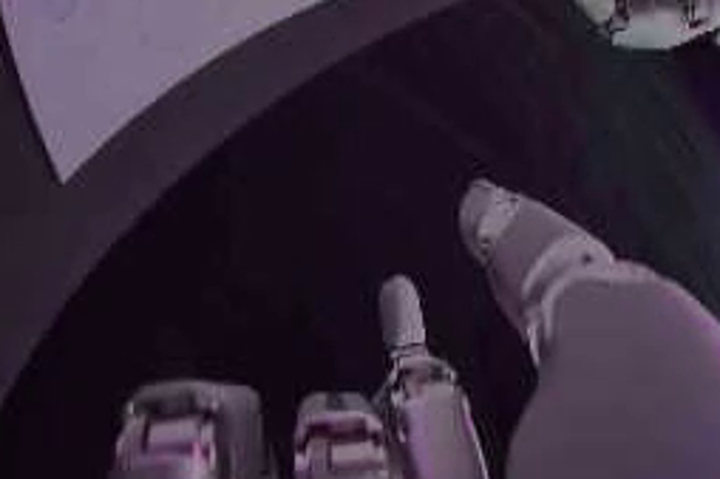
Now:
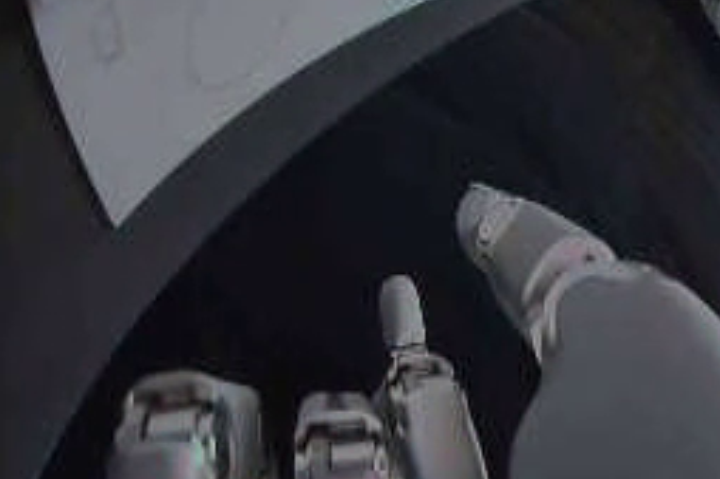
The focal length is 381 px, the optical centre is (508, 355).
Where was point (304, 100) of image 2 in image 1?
[261, 65]
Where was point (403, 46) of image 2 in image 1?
[368, 19]
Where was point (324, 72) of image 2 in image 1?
[283, 38]
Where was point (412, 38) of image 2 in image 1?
[377, 11]
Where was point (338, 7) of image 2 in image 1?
out of view
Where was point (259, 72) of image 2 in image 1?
[213, 33]
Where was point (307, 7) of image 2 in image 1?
out of view
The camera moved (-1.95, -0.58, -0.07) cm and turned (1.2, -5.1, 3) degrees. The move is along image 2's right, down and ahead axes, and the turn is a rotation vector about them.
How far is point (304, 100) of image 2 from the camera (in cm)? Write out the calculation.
Same point in image 1: (261, 65)
Lens distortion: too large to triangulate
Depth: about 24.0 cm
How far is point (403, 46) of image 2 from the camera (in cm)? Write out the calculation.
Same point in image 1: (368, 19)
Lens distortion: too large to triangulate
Depth: about 31.8 cm
